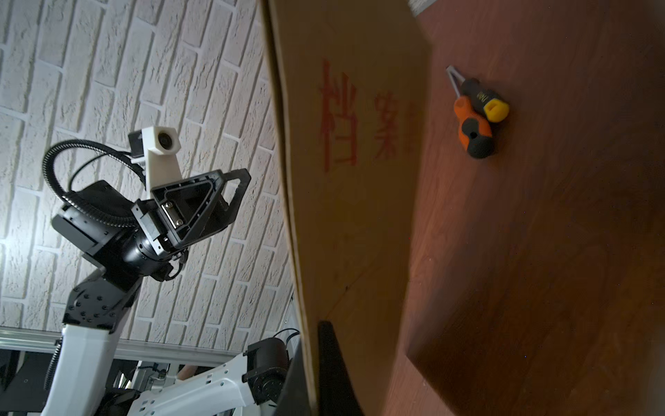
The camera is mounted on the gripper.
Camera distance of point [508, 323]? Reply in plain English. -> The range from the camera to point [508, 323] is 0.210 m.
Camera distance of point [533, 326]? Reply in plain English. -> The range from the camera to point [533, 326] is 0.193 m.
Camera distance of point [588, 178]? Reply in plain English. -> The range from the camera to point [588, 178] is 0.187 m.
Camera distance of point [461, 286]? Reply in plain English. -> The range from the camera to point [461, 286] is 0.258 m.
Camera distance of point [79, 97]? Reply in plain English. -> The range from the camera to point [79, 97] is 0.498 m.
Camera distance of point [392, 398]? Reply in plain English. -> The range from the camera to point [392, 398] is 0.300 m.
